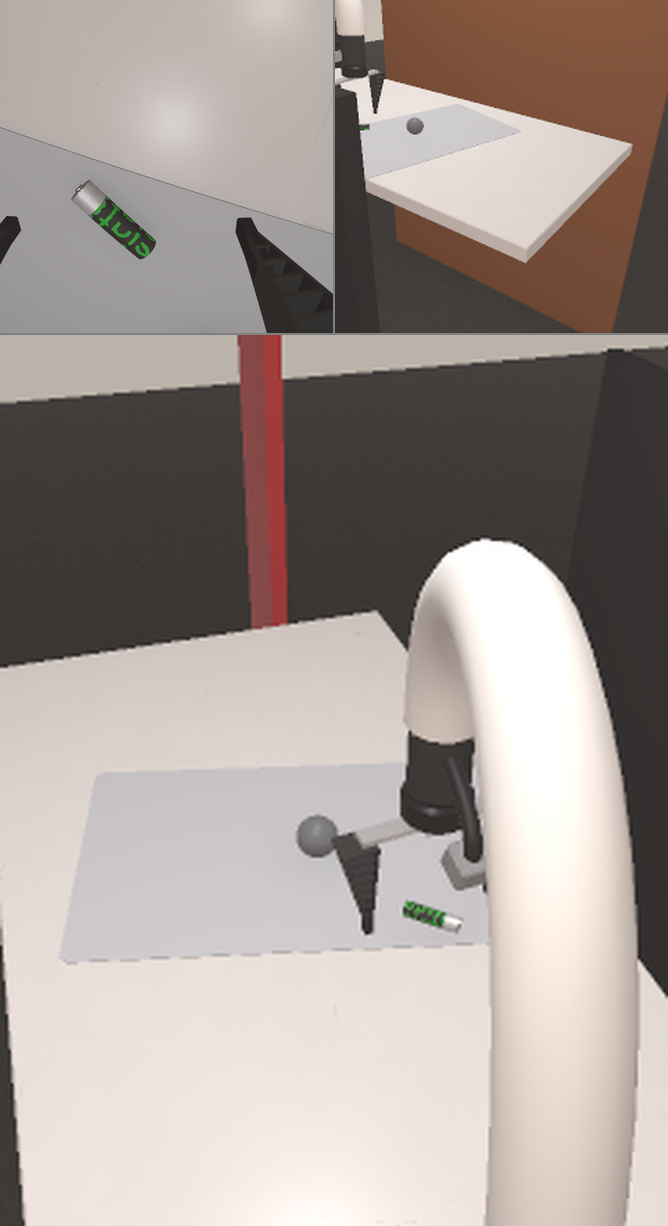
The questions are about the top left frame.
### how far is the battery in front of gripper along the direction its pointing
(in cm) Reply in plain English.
Along where the gripper points, the separation between its tips and the battery is 0.9 centimeters.

